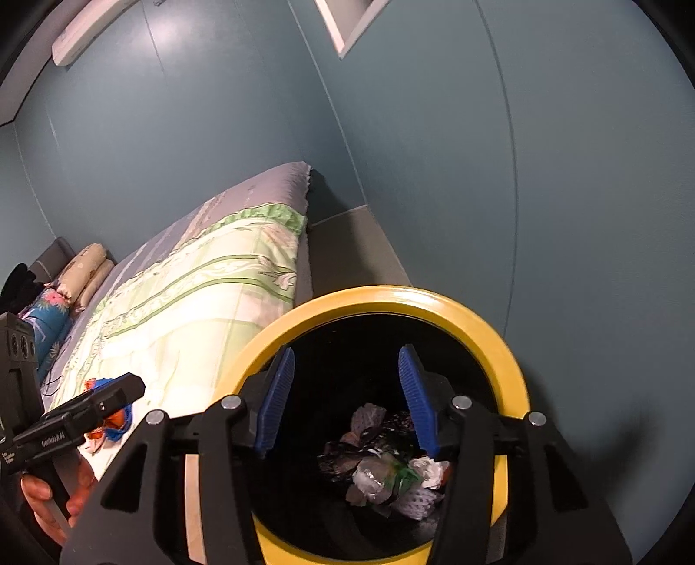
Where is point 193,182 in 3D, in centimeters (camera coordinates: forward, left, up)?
(145.0, 99.7, 65.2)

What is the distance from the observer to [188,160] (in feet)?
4.447

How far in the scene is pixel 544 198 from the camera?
0.165 metres

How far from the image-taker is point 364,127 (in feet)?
2.597

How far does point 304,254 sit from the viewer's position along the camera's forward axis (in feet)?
2.255

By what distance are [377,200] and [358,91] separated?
0.605 m

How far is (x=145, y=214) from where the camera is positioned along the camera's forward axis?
1.488 meters

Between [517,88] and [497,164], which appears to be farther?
[497,164]

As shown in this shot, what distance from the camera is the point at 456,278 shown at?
0.483 meters

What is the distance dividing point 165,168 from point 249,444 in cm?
190.4

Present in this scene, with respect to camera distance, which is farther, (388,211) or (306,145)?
(306,145)

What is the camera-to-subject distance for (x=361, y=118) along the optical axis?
0.757 metres

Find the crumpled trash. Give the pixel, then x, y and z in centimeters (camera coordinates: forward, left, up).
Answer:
[387,474], at (25.9, -4.9, -23.1)

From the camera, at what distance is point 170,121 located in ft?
3.839

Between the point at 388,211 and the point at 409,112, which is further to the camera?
the point at 388,211

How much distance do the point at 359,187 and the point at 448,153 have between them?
1429 millimetres

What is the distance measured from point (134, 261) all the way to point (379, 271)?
146.5 centimetres

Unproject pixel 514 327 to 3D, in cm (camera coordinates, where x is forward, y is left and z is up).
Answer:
(29.1, -21.6, -5.7)

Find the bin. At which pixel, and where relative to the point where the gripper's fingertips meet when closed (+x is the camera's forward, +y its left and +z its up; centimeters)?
(474, 332), offset (6.7, -10.3, -0.4)
